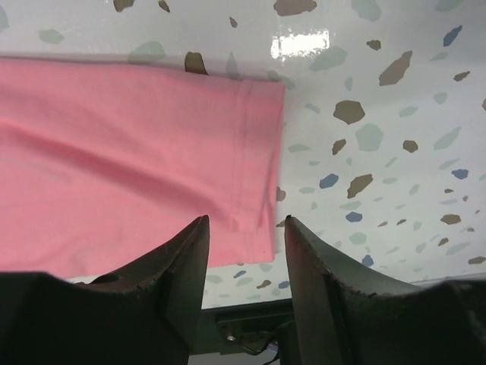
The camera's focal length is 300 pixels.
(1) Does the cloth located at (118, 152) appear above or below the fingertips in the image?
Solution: Above
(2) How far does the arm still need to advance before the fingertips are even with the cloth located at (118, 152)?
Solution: 64 millimeters
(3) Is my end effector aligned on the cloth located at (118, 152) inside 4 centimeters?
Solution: No
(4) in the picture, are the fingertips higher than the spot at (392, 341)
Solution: Yes
